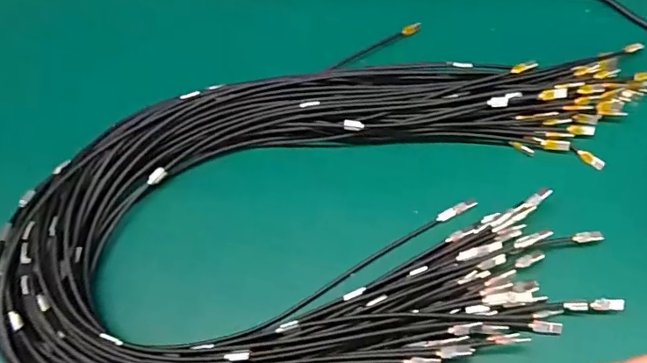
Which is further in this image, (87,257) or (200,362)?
(87,257)

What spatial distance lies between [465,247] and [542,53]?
0.843ft

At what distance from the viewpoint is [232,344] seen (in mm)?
368

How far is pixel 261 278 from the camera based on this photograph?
0.56m

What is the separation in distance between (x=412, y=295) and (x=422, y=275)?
17 millimetres

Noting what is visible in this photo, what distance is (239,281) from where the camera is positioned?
537 millimetres

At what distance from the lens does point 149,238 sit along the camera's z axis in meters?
0.47

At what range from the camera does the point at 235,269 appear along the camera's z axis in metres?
0.53

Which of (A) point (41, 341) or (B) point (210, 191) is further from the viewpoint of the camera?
(B) point (210, 191)

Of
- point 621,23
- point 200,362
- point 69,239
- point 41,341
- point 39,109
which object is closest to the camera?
point 200,362

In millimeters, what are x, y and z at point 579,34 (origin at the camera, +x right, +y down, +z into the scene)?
(270, -155, 498)

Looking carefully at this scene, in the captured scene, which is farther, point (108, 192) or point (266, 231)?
point (266, 231)

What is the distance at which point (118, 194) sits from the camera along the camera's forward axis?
0.47 meters

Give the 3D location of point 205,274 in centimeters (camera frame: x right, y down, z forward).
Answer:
(-11.3, 9.4, 50.9)

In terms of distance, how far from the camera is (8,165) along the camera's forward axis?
888mm

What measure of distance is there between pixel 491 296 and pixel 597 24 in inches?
13.26

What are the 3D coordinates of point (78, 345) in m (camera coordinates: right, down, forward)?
(-0.175, 0.122, 0.385)

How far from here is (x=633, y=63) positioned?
1.501ft

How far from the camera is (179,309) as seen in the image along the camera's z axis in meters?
0.49

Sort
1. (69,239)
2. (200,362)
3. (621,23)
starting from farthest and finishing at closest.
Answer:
(621,23)
(69,239)
(200,362)

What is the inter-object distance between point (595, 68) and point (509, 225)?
0.18 meters

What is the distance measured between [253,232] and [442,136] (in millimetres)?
230

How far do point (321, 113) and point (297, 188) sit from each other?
5.48 inches
